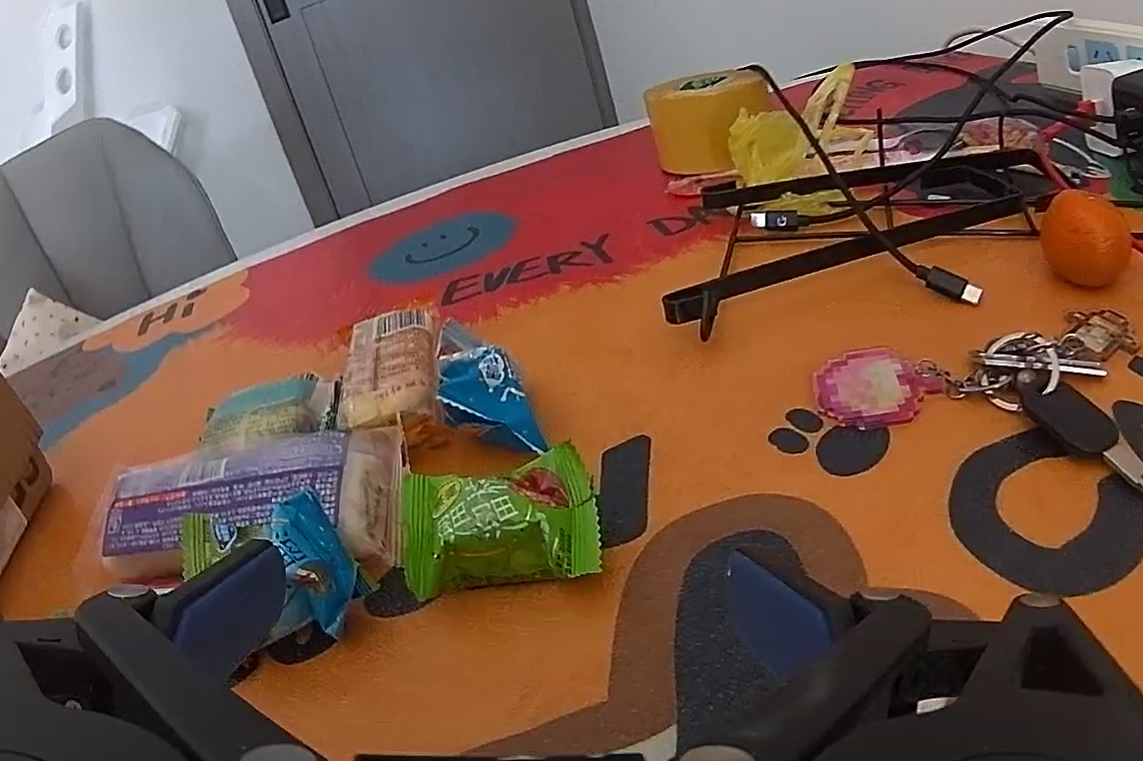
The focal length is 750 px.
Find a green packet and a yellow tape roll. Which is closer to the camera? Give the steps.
Green packet: pixel (531, 524), depth ≈ 20.0 cm
Yellow tape roll: pixel (691, 114), depth ≈ 41.2 cm
Compare the depths: 20.0 < 41.2
Closer to the camera: green packet
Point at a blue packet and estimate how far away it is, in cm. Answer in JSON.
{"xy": [481, 384], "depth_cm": 25.6}
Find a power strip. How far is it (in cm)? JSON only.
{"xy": [1080, 42], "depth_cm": 35.3}
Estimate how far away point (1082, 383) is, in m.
0.198
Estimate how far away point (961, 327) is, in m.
0.244
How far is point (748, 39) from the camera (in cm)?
107.8
